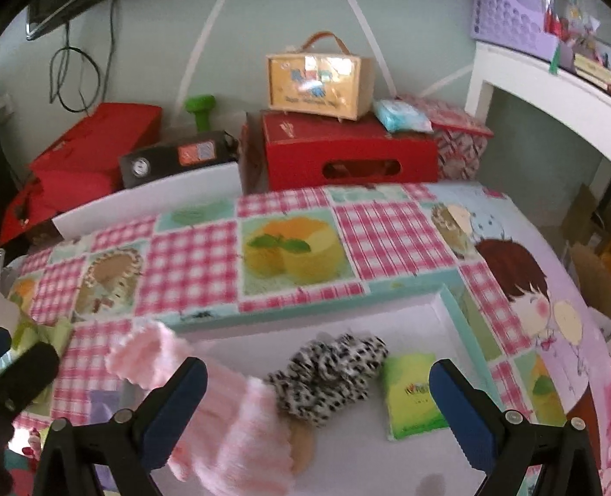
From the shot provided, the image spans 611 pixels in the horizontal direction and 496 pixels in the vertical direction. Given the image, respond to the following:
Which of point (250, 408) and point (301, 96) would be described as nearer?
point (250, 408)

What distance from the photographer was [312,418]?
0.476ft

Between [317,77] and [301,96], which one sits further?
[301,96]

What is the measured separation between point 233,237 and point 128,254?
0.499ft

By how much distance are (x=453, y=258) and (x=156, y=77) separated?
0.724 m

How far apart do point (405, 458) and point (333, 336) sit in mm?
121

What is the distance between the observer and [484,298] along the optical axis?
24.3 centimetres

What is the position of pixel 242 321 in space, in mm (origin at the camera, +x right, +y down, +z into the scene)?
(-53, 60, 211)

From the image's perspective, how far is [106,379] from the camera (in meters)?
0.186

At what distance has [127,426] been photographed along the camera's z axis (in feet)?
0.171

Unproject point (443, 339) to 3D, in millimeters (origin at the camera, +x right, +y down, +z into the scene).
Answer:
(127, 81, 211)

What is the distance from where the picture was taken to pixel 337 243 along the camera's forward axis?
0.302m

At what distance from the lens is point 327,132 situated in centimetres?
45.2

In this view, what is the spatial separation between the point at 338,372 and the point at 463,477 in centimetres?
14.2

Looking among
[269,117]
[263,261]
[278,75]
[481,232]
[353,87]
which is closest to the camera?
[263,261]

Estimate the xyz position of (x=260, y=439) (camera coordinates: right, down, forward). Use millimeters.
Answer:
(-27, 107, 120)

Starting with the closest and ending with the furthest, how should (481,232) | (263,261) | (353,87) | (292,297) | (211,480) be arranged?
(211,480) < (292,297) < (263,261) < (481,232) < (353,87)

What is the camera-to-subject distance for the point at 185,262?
289mm

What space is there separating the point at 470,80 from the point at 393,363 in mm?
748

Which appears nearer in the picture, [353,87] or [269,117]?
[353,87]

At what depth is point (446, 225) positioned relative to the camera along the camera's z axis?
327 mm

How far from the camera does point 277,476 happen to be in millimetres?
117

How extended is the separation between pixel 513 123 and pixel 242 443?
1071mm
